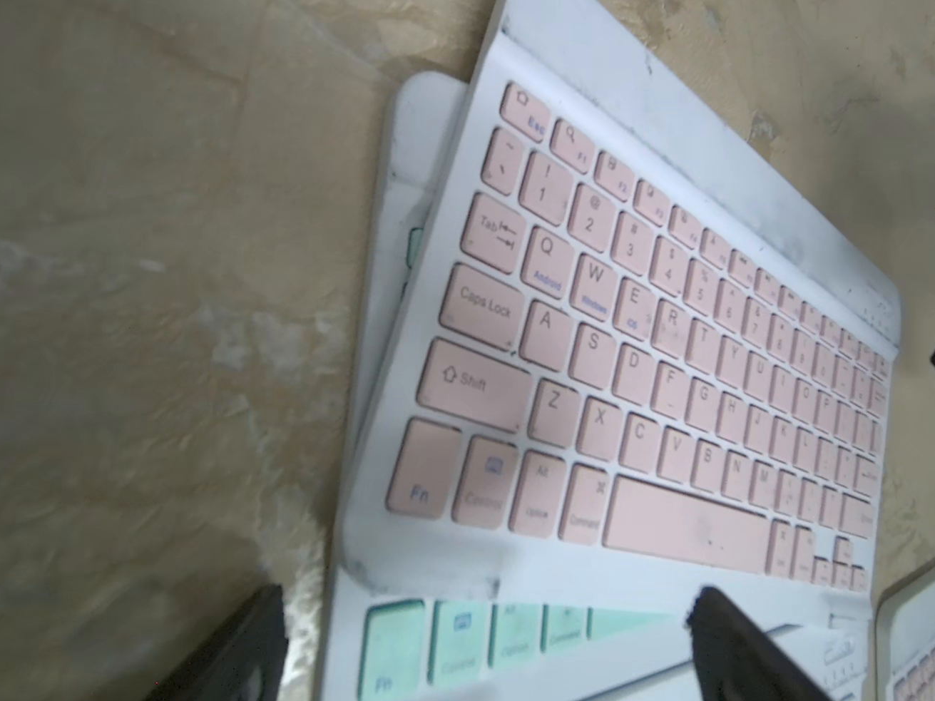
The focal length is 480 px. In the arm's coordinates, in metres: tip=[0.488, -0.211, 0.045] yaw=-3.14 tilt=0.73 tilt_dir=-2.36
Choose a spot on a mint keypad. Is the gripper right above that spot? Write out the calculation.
Mint keypad: at (463, 640)
Where the gripper would land: (468, 547)
Gap right in the picture ≈ 0.002 m
Gap up in the picture ≈ -0.023 m
Picture right, in the arm's axes = (cos(yaw), sin(yaw)) = (cos(-3.14), sin(-3.14)) = (-1.000, -0.002)
Picture up, in the arm's axes = (-sin(yaw), cos(yaw)) = (0.002, -1.000)
Move = gap right × picture right + gap up × picture up = 0.002 × (-1.000, -0.002) + (-0.023) × (0.002, -1.000) = (-0.002, 0.023) m
Goal = tip + move = (0.488, -0.211) + (-0.002, 0.023) = (0.486, -0.188) m
Distance to move = √((-0.002)² + 0.023²) = 0.023 m
Lined up (within 0.02 m)? 0.023 ≥ 0.02, so no
